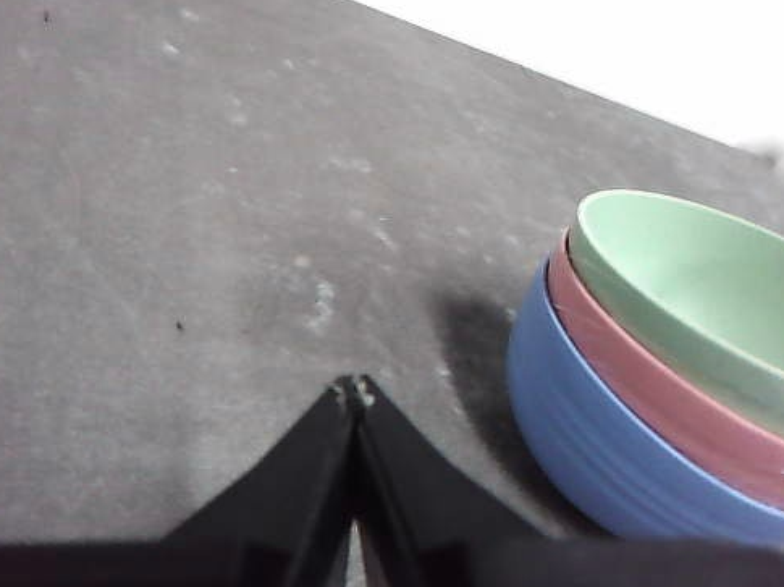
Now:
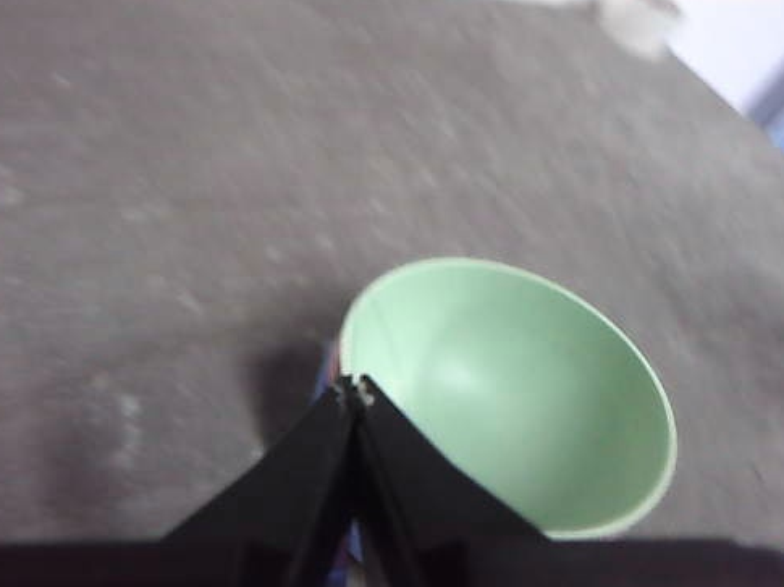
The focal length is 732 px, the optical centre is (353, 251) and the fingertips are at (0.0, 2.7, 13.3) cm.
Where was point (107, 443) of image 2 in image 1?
[301, 309]
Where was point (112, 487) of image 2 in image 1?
[302, 341]
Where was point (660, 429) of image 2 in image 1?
out of view
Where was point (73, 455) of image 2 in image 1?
[270, 305]
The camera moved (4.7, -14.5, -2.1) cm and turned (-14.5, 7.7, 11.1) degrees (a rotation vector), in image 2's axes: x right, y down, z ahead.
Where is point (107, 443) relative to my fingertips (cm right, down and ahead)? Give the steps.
In image 1: (301, 309)
Lens distortion: small
Corrected for the turn = (301, 309) rotated by (14.5, -7.7, -11.1) degrees = (194, 142)
Disparity in y = 142 - 443 = -301 px
Pixels from centre = 142 - 251 = -109 px
Depth = (focal length · move down - pixels from centre · move ahead) / disparity = (732 · (-14.5) - (-109) · (-2.1)) / (-301) = (-10614 - 228.9) / (-301) = -10842.9 / (-301) = 36.0 cm
Right of the camera = (x - centre x) · depth / focal length = (107 - 353) · 36.0 / 732 = -12.1 cm
Down from the camera = (y - centre y) · depth / focal length = (443 - 251) · 36.0 / 732 = 9.4 cm
Offset = (right, down, depth) - fingertips = (-12.1, 9.4, 36.0) - (0.0, 2.7, 13.3) = (-12.1, 6.7, 22.7) cm
Between the fingers? no
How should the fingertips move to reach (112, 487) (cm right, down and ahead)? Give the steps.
In image 1: (302, 341)
Lens distortion: small
Corrected for the turn = (302, 341) rotated by (14.5, -7.7, -11.1) degrees = (202, 174)
Disparity in y = 174 - 487 = -313 px
Pixels from centre = 174 - 251 = -77 px
Depth = (focal length · move down - pixels from centre · move ahead) / disparity = (732 · (-14.5) - (-77) · (-2.1)) / (-313) = (-10614 - 161.7) / (-313) = -10775.7 / (-313) = 34.4 cm
Right of the camera = (x - centre x) · depth / focal length = (112 - 353) · 34.4 / 732 = -11.3 cm
Down from the camera = (y - centre y) · depth / focal length = (487 - 251) · 34.4 / 732 = 11.1 cm
Offset = (right, down, depth) - fingertips = (-11.3, 11.1, 34.4) - (0.0, 2.7, 13.3) = (-11.3, 8.4, 21.1) cm
Between the fingers? no
